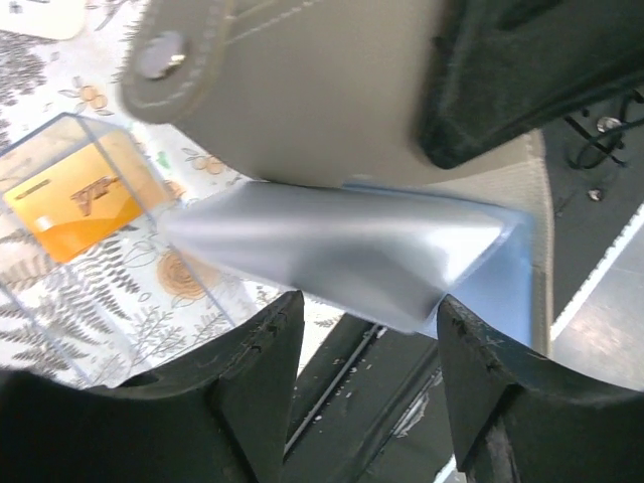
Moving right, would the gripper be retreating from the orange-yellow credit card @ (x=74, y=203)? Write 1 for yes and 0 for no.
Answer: 1
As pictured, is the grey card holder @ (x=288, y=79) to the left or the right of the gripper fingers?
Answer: Left.
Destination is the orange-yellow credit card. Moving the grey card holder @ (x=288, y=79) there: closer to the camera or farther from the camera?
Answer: Farther.
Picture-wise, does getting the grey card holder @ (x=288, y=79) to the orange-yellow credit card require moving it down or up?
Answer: Down.
